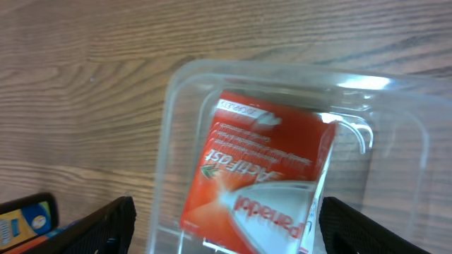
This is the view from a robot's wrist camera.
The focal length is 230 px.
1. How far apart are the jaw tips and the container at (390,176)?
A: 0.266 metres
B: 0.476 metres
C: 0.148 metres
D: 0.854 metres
C
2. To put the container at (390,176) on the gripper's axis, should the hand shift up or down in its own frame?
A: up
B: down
B
